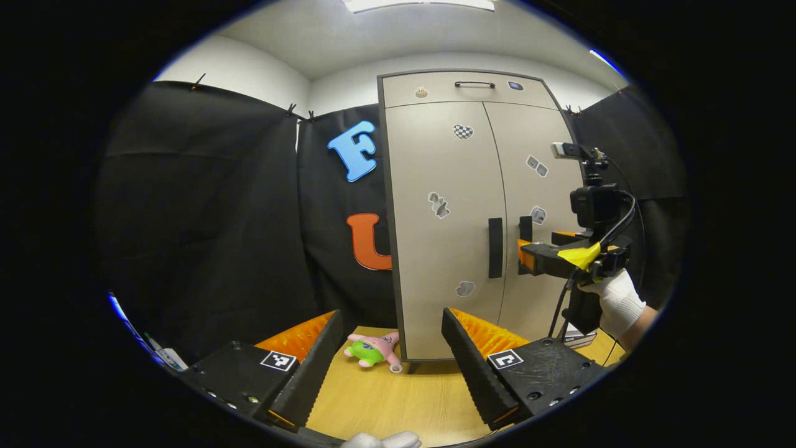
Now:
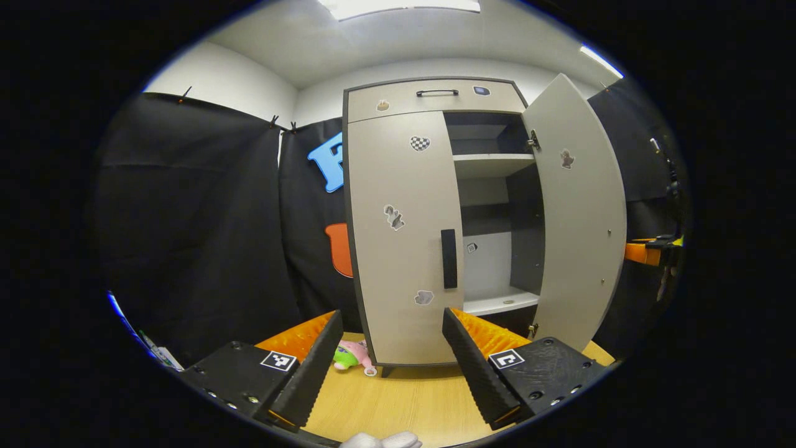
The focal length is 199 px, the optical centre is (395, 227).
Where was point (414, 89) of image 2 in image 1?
[451, 80]
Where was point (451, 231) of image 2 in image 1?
[499, 220]
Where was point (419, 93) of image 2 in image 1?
[457, 83]
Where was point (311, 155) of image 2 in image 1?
[331, 144]
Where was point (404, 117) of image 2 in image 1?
[444, 105]
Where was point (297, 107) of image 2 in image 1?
[311, 97]
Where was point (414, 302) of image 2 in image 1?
[455, 293]
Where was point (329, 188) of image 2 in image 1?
[351, 177]
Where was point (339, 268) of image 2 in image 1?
[362, 260]
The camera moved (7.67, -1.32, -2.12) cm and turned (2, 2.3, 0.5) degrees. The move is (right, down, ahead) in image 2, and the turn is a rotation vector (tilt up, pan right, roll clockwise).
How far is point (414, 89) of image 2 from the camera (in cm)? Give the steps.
Same point in image 1: (451, 80)
Lens distortion: too large to triangulate
Estimated depth ≈ 41.3 cm
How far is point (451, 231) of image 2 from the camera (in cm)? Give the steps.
Same point in image 1: (499, 220)
Lens distortion: too large to triangulate
Estimated depth ≈ 38.7 cm
